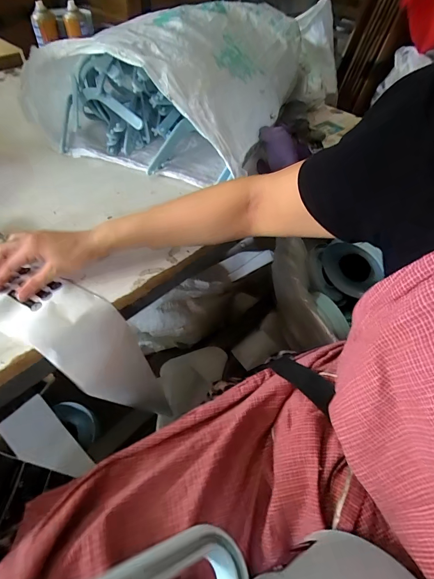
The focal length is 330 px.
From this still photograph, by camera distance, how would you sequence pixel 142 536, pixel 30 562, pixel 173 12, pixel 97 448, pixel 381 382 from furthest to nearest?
pixel 97 448 > pixel 173 12 > pixel 142 536 > pixel 30 562 > pixel 381 382

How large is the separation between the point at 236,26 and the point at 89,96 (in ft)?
1.064

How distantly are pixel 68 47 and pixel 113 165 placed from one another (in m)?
0.202

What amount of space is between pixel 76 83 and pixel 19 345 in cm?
57.1

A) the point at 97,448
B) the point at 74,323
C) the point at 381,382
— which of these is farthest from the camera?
the point at 97,448

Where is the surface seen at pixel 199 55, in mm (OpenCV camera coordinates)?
(-29, -391, 504)

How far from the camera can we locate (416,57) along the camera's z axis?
124.3 cm

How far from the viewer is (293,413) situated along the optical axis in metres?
0.393

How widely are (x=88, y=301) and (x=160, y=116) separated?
48.8 centimetres

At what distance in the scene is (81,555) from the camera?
316mm

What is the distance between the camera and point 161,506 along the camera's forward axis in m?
0.358

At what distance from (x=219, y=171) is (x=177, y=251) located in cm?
23.8

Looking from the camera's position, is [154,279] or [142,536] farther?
[154,279]

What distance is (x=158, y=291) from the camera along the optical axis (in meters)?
0.492

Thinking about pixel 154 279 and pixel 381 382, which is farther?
pixel 154 279

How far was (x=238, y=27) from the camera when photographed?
0.587 metres

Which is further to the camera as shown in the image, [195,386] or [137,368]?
[195,386]

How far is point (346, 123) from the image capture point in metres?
0.787

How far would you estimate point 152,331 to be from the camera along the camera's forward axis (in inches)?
30.01

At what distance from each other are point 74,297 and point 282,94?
562mm

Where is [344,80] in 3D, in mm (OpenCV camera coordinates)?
(552, -910, 1355)

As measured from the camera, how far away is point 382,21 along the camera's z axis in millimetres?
1194

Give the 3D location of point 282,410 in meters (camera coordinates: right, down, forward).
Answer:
(0.077, 0.140, 0.411)
